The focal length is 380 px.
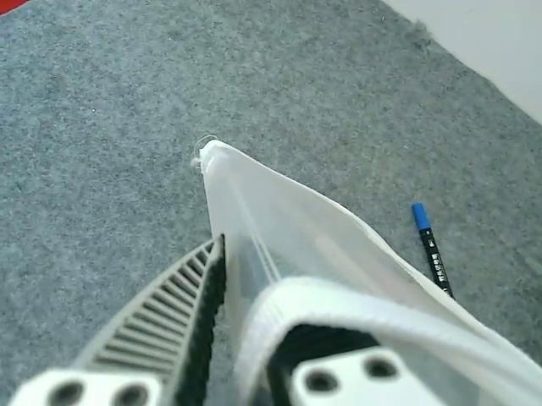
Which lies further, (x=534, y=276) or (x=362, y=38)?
(x=362, y=38)

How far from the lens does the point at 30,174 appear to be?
324 mm

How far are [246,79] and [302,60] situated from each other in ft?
0.228

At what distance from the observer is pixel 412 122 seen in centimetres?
41.0

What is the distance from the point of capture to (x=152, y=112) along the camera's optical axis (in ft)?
1.199

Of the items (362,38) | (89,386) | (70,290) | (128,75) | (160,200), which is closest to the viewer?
(89,386)

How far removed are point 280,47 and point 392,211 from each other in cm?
21.6

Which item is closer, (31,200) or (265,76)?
(31,200)

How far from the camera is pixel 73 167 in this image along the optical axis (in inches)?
13.08

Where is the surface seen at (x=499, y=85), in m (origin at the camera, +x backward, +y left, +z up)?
(-0.448, -0.268, 0.139)

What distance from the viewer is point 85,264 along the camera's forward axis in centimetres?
30.2

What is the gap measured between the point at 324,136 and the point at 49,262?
26.7 centimetres

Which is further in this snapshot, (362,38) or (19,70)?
(362,38)

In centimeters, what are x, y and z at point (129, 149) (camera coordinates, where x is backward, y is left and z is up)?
(-34.7, 12.7, 4.9)

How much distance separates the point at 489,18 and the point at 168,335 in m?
0.475

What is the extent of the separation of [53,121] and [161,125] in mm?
94

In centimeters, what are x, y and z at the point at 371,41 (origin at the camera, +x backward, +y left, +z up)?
(-44.9, -11.9, 18.9)

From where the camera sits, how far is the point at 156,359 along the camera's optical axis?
3.33 inches

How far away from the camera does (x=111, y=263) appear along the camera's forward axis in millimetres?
305

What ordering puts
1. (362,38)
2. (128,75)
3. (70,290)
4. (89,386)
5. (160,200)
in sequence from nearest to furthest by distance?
(89,386)
(70,290)
(160,200)
(128,75)
(362,38)

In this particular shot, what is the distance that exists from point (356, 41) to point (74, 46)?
0.303 m

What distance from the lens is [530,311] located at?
13.54 inches

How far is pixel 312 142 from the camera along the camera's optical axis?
380 millimetres
